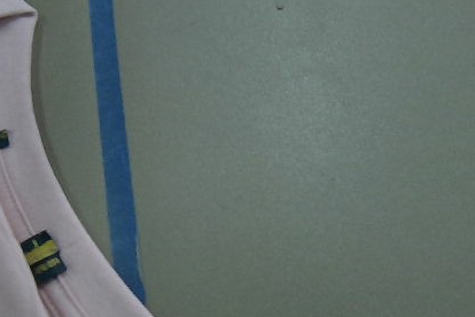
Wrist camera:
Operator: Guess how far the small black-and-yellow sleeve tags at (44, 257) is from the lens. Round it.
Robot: It's about 19 cm away.
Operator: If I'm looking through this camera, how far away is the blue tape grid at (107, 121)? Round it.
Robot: The camera is 21 cm from the blue tape grid at (107, 121).
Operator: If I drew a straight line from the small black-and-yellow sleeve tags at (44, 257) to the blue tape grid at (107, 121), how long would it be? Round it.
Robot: I'd say 6 cm.
